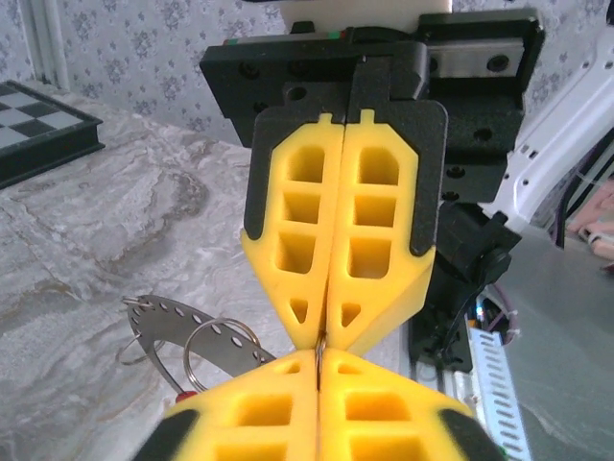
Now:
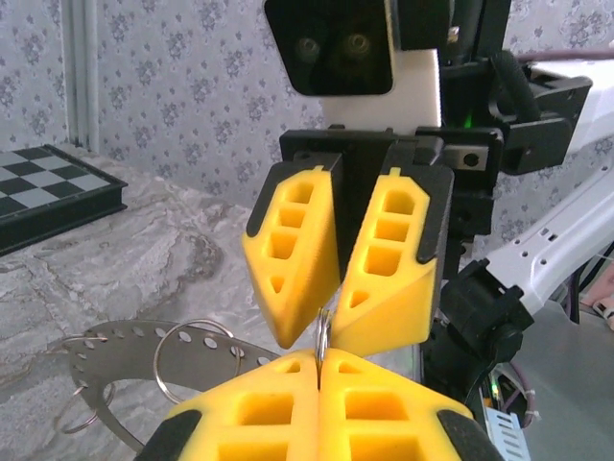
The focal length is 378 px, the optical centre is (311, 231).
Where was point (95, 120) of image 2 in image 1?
[61, 53]
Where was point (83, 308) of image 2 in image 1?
[68, 249]
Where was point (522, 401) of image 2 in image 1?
[504, 321]
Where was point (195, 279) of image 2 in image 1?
[180, 216]
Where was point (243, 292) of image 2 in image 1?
[230, 228]
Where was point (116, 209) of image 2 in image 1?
[93, 149]
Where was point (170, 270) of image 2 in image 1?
[154, 208]
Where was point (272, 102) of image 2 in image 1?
[251, 26]
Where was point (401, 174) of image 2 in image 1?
moved
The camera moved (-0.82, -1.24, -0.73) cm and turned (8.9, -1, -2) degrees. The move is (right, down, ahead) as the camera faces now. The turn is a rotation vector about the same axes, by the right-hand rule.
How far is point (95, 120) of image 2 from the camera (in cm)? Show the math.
In image 1: (61, 53)
Lens distortion: small
Without the rotation = (61, 53) rotated by (-8.9, 1, 2) degrees = (90, 114)
Parallax in y = 114 − 120 = -6 px, too small to triangulate
Depth by eye ≈ 78.8 cm
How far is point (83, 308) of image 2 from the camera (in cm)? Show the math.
In image 1: (68, 249)
Lens distortion: small
Without the rotation = (68, 249) rotated by (-8.9, 1, 2) degrees = (71, 300)
Parallax in x = 71 − 83 = -12 px
Pixels from centre = 71 − 311 = -240 px
Depth = (focal length × move right − pixels from centre × move ahead) ÷ parallax = (378 × (-0.82) − (-240) × (-0.73)) ÷ (-12) = (-309.96 − 175.2) ÷ (-12) = -485.16 ÷ (-12) = 40.4 cm
